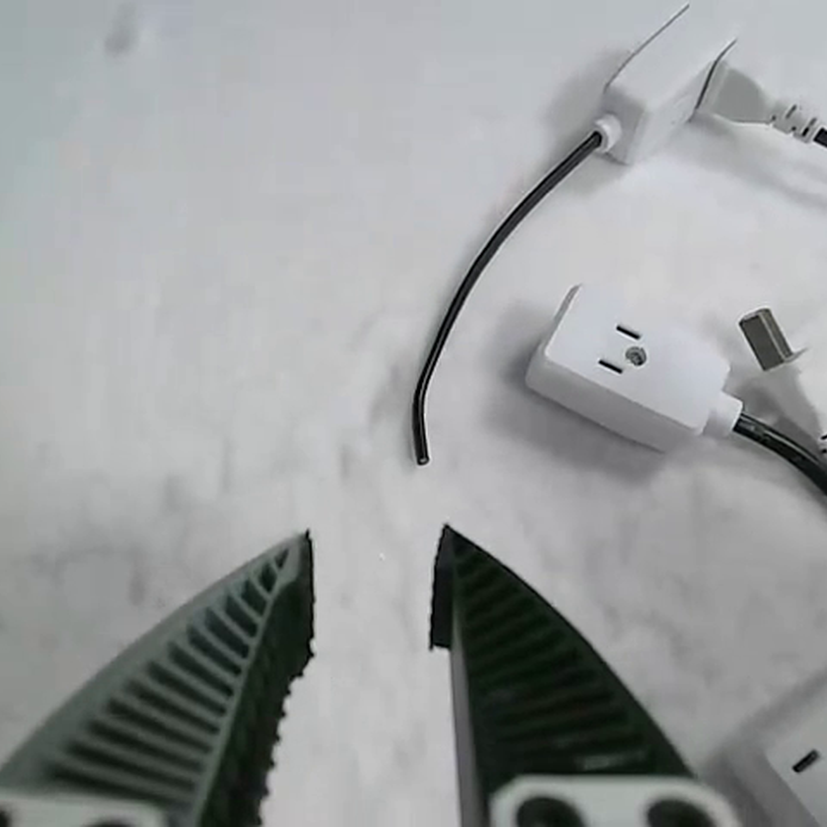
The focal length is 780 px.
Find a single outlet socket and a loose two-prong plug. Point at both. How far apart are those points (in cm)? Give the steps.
Single outlet socket: pixel (633, 366), depth: about 21.5 cm
Loose two-prong plug: pixel (767, 338), depth: about 21.7 cm
Offset in the image plane: about 3.9 cm
Depth offset = 21.7 - 21.5 = 0.2 cm
Distance = sqrt(offset in the image plane^2 + depth offset^2) = sqrt(3.9^2 + 0.2^2) = 3.9 cm
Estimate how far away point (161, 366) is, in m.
0.25
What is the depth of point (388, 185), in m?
0.27
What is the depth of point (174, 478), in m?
0.23
